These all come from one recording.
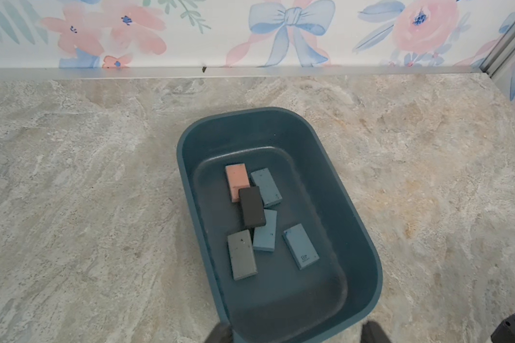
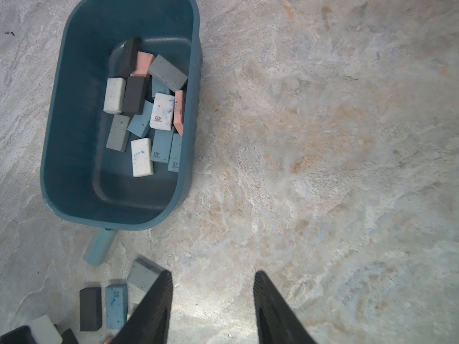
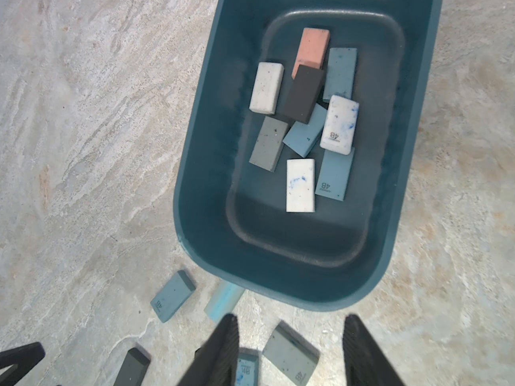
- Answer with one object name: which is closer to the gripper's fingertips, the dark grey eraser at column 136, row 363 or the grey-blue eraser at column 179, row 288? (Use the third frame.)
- the grey-blue eraser
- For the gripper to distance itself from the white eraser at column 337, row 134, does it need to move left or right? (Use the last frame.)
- left
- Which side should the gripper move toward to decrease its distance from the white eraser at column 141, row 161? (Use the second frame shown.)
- left
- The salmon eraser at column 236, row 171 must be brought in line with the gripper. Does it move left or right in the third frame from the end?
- right
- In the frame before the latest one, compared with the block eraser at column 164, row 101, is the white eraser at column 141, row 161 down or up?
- down
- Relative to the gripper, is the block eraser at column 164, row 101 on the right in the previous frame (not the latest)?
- no
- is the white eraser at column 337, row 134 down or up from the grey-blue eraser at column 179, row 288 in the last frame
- up
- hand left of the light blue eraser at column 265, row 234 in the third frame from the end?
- no
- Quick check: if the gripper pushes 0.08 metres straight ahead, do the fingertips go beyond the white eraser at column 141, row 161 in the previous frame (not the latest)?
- no
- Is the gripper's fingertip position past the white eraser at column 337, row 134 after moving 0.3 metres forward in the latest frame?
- yes
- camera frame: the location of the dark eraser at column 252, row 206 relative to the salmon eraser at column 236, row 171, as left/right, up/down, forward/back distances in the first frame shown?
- right by 0.025 metres, then down by 0.035 metres, then back by 0.031 metres
